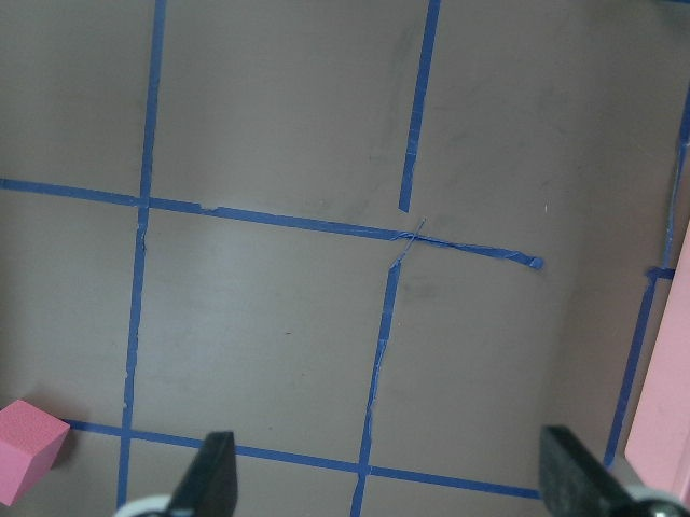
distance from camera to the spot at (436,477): 49.7 centimeters
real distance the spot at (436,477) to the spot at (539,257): 23.9 centimeters
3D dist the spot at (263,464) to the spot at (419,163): 33.4 centimeters
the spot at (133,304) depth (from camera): 48.7 centimeters
